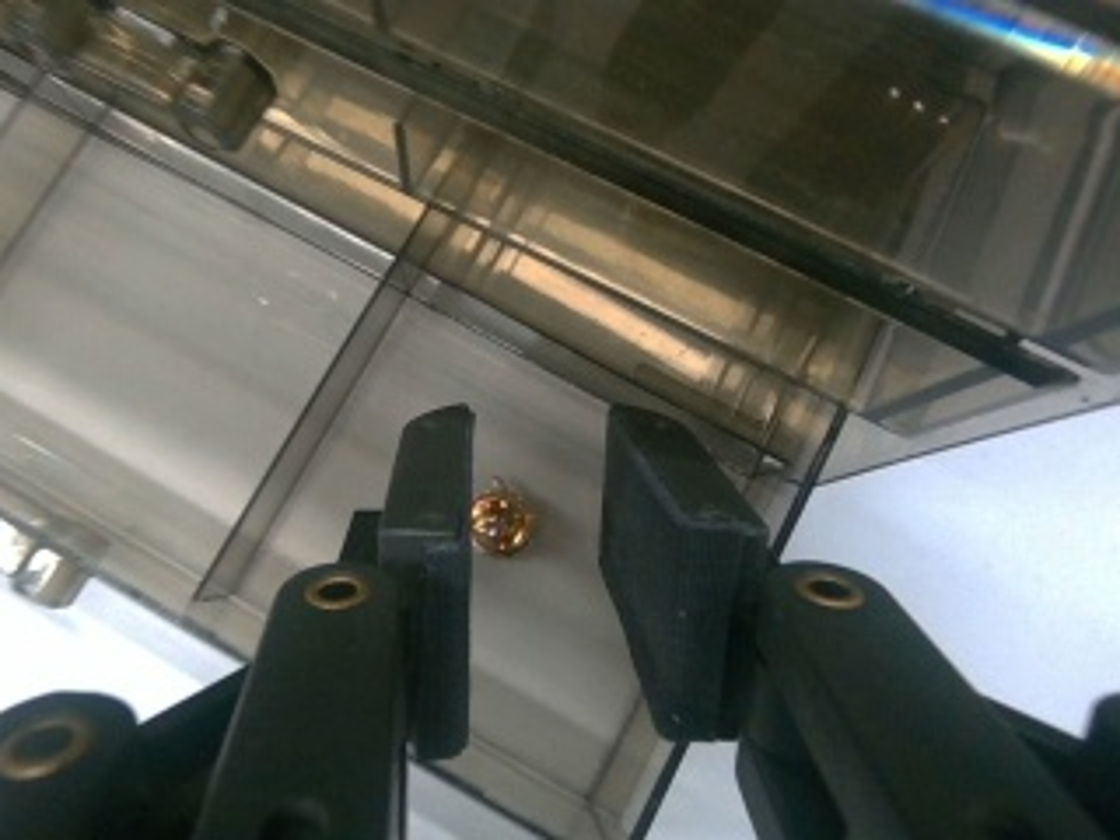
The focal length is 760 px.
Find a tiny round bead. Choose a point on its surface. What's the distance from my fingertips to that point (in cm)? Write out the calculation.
Where the fingertips would meet: at (517, 464), depth ≈ 11.2 cm
Tiny round bead: at (498, 523), depth ≈ 13.1 cm
Forward = object depth - fingertip depth = 13.1 - 11.2 = 1.9 cm
Right of the fingertips ≈ -0.2 cm
Down from the fingertips ≈ 1.1 cm
Straight-line distance = √(forward² + right² + down²) = √(1.9² + (-0.2)² + 1.1²) = 2.2 cm
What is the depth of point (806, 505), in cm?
13.4
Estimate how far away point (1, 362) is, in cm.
14.2
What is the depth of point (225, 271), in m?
0.145
